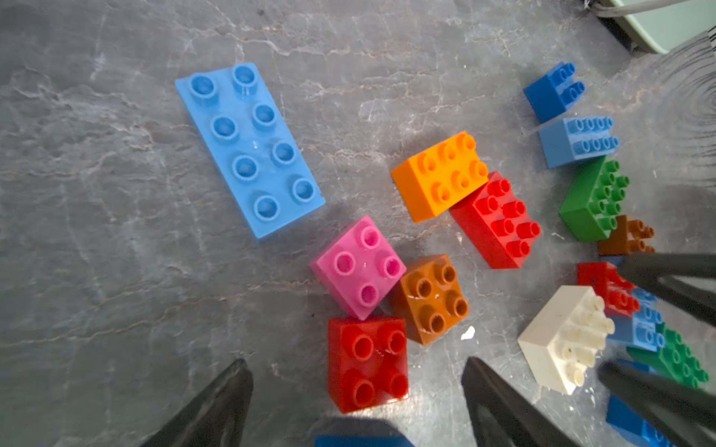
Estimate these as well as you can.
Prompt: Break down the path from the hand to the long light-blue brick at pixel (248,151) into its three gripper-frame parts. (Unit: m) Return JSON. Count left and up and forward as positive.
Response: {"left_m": 0.042, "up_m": 0.068, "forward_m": 0.039}

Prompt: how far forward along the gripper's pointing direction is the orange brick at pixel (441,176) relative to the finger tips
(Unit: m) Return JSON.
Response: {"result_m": 0.069}

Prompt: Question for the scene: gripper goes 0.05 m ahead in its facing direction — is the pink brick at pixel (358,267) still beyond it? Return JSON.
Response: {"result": false}

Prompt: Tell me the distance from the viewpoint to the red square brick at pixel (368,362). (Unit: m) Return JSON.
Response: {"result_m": 0.104}

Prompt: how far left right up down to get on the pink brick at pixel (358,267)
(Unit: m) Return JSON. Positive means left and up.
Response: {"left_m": -0.001, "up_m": 0.023}

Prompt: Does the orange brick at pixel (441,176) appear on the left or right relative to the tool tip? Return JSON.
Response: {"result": "right"}

